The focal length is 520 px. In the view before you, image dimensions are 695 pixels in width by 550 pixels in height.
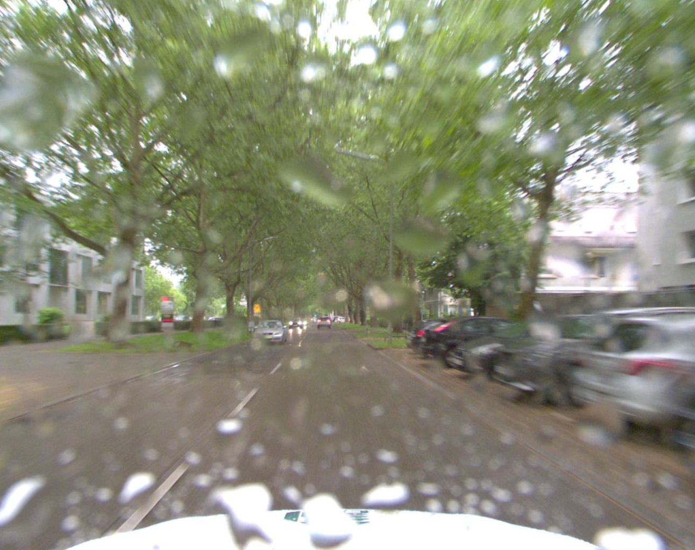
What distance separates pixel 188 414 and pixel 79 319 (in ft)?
148

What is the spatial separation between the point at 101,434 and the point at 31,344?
776 inches

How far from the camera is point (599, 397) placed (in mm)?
6568

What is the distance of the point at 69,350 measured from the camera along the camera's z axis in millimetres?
19795

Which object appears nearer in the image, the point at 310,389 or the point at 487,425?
the point at 487,425

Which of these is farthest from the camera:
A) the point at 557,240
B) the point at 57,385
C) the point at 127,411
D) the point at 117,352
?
the point at 557,240

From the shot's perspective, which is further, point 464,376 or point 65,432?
point 464,376

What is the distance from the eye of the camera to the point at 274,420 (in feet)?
24.5

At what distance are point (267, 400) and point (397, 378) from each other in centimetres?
437

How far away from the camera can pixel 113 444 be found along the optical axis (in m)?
6.22

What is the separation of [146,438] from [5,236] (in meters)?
27.1

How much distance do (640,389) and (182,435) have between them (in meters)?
5.54

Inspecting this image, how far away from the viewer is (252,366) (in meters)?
15.7

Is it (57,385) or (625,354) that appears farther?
(57,385)

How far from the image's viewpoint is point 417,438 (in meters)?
6.37

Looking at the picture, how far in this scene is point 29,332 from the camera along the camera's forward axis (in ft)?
78.5

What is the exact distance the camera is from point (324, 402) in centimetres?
907

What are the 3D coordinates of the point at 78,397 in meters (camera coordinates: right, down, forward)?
(-5.67, 2.52, 10.36)

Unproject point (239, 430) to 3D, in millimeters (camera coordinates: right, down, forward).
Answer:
(-1484, 2090, 6792)

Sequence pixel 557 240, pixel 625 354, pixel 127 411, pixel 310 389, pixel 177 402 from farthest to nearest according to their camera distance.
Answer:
pixel 557 240, pixel 310 389, pixel 177 402, pixel 127 411, pixel 625 354

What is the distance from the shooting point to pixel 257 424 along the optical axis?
23.7 feet

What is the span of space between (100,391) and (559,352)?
9.38m

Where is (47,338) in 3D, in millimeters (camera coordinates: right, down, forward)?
(-15520, 3237, 25534)
